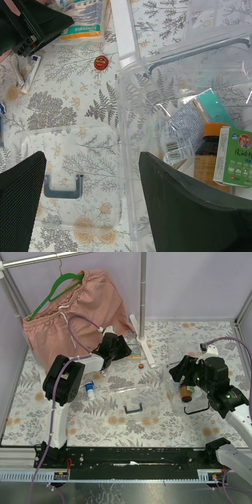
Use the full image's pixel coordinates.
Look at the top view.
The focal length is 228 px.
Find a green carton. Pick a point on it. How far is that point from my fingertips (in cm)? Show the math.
Where the fingertips would meet: pixel (92, 156), depth: about 14.9 cm
Green carton: pixel (236, 157), depth: about 22.4 cm
Ahead = object depth - fingertip depth = 22.4 - 14.9 = 7.5 cm
Right of the fingertips: about 14.3 cm
Down from the fingertips: about 1.0 cm
Total distance = sqrt(ahead^2 + right^2 + down^2) = sqrt(7.5^2 + 14.3^2 + 1.0^2) = 16.2 cm
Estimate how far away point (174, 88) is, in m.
0.338
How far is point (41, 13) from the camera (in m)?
0.361
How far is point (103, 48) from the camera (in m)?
0.411
